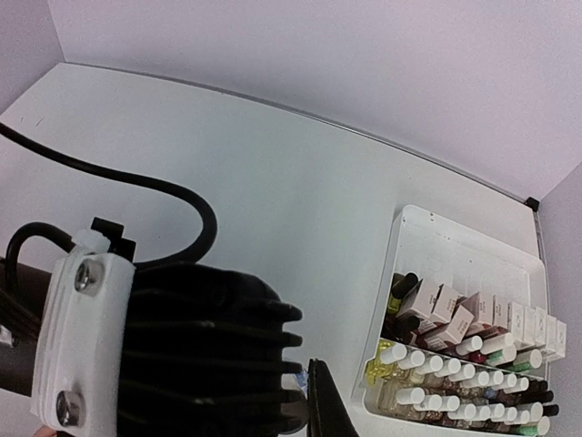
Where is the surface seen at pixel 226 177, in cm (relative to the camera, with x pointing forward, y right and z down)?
(42.7, -8.0, -5.7)

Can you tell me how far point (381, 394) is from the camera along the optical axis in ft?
0.937

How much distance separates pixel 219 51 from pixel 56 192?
0.359 meters

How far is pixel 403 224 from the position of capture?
1.359 ft

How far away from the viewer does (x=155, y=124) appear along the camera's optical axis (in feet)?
1.546

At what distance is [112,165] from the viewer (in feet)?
1.369

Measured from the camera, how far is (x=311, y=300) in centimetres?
34.7

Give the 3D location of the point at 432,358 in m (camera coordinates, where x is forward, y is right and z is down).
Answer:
(0.256, 0.141, 0.132)

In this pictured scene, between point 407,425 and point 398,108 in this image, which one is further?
point 398,108

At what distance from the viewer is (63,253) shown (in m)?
0.335

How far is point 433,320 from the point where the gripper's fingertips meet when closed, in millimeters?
255

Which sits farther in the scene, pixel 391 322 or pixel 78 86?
pixel 78 86

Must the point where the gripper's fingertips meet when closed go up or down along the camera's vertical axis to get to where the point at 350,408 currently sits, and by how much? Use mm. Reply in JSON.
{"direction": "down", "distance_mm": 148}

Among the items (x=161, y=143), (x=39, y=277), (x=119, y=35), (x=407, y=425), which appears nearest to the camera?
(x=39, y=277)

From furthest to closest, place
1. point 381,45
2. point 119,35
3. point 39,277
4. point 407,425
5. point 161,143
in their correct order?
point 119,35 > point 161,143 > point 381,45 > point 407,425 > point 39,277

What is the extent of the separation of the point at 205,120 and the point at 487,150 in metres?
0.493

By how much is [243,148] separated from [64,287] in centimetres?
42.9

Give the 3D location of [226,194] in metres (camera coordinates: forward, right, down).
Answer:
(0.413, -0.077, -0.033)

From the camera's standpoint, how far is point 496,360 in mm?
267

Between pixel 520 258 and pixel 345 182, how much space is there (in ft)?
0.997

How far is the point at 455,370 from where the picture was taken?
0.248 m

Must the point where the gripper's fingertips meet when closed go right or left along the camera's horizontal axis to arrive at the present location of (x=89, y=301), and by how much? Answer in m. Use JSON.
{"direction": "left", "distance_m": 0.032}

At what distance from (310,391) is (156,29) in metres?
0.621

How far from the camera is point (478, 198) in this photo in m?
0.468

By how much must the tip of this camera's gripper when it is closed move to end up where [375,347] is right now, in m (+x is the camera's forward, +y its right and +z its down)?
(0.199, 0.093, 0.078)

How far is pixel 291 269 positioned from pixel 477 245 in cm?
27.8

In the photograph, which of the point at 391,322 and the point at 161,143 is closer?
the point at 391,322
